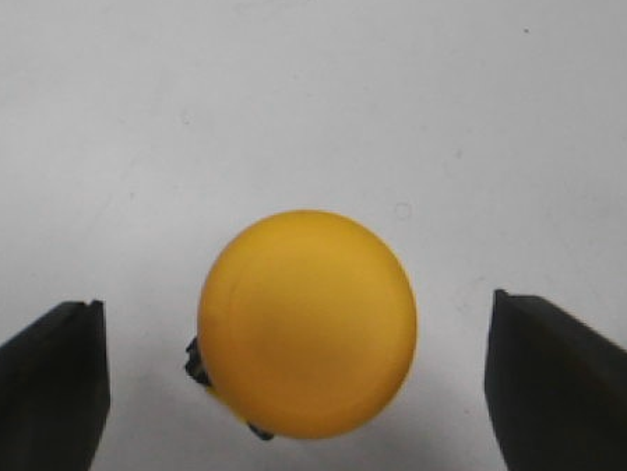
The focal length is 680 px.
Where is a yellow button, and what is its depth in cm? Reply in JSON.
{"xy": [306, 337], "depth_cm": 11.7}
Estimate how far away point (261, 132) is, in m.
0.206
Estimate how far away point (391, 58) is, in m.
0.218
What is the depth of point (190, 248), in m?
0.194
